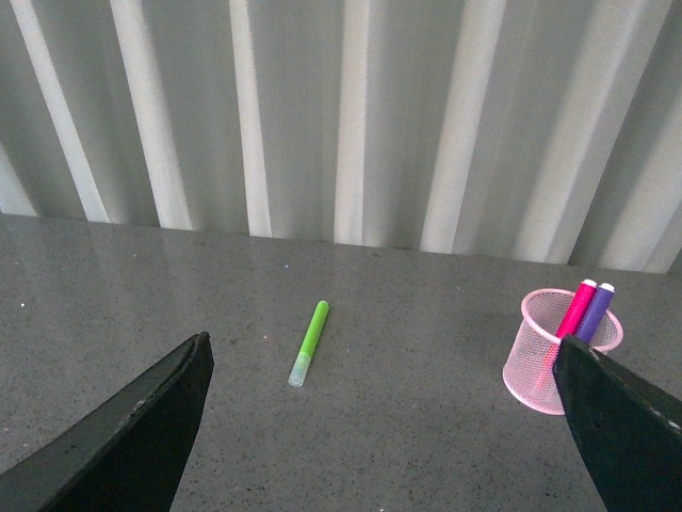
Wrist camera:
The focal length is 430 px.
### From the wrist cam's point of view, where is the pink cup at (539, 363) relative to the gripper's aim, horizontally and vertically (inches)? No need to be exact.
right: 7 inches, down: 9 inches

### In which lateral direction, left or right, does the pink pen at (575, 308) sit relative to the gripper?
right

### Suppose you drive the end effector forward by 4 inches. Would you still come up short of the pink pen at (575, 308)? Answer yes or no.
yes

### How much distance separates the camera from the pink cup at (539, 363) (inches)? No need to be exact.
16 inches

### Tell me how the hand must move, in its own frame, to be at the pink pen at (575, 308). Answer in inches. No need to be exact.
right: 9 inches, down: 7 inches, forward: 10 inches

